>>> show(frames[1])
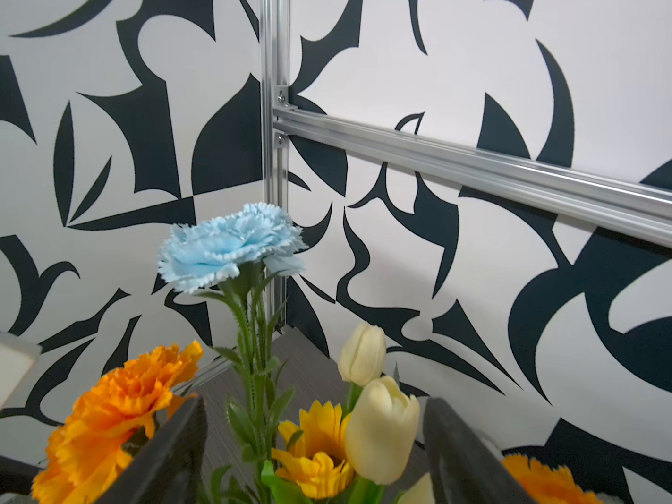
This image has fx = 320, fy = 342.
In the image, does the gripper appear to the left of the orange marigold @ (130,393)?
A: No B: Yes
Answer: A: No
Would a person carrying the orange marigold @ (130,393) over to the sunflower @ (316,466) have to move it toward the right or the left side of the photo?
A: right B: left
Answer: A: right
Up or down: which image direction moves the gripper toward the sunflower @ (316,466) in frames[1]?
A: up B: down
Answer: B: down
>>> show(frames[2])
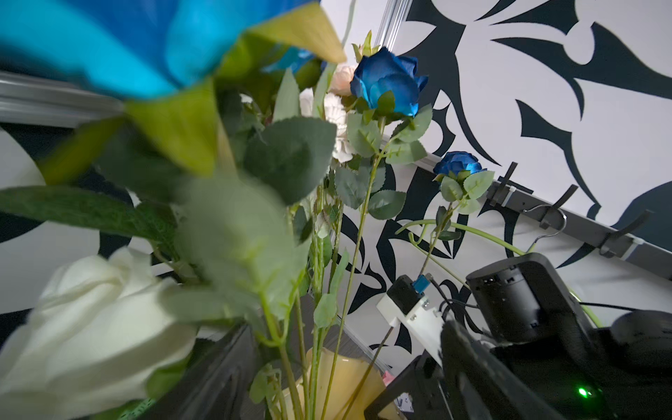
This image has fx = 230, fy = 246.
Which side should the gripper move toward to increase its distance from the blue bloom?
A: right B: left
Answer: B: left
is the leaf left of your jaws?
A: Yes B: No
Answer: B: No
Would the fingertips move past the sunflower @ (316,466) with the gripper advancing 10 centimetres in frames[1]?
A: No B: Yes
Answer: B: Yes
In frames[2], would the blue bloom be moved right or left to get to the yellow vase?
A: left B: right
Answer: A: left
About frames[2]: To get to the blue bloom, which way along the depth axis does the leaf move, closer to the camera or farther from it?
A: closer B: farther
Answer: B: farther
